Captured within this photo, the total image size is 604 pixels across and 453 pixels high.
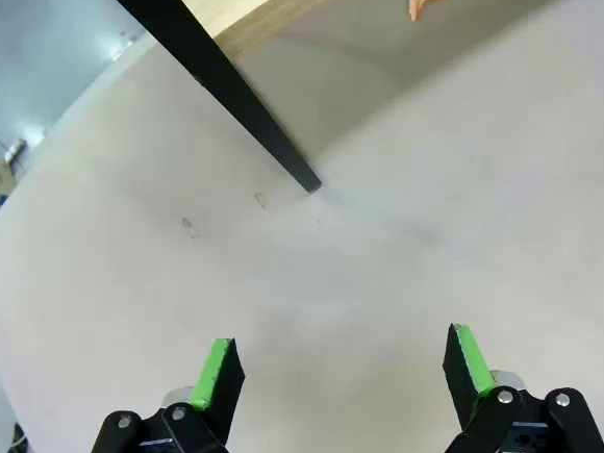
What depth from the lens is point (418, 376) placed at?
0.221 meters

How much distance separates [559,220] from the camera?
0.213 m

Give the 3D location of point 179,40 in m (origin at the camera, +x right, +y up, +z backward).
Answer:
(-0.033, 0.050, -0.089)

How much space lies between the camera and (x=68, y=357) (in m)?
0.282

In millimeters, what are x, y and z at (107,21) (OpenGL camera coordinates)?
(-949, 994, -1472)

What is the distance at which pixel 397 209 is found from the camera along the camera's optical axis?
23.9 centimetres

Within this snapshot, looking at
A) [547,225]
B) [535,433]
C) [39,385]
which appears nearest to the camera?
[535,433]

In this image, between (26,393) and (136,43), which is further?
(136,43)

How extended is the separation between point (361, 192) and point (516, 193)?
0.105 meters

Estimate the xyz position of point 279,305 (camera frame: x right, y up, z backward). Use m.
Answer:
(-0.015, -0.053, -0.247)

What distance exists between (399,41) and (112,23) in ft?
5.905

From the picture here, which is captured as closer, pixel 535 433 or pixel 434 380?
pixel 535 433

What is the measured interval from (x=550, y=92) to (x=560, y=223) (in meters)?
0.099

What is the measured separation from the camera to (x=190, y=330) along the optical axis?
0.848 feet

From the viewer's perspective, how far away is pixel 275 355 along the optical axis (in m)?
0.243

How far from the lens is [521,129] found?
22.6 cm

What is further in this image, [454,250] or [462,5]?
[462,5]

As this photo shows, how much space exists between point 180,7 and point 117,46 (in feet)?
6.365

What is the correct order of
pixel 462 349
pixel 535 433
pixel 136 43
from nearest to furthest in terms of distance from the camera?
pixel 535 433
pixel 462 349
pixel 136 43

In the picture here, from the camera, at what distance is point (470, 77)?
0.784 feet

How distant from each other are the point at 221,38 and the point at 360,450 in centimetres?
24.8

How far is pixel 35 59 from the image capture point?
139.8 cm

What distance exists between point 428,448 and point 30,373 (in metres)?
0.370
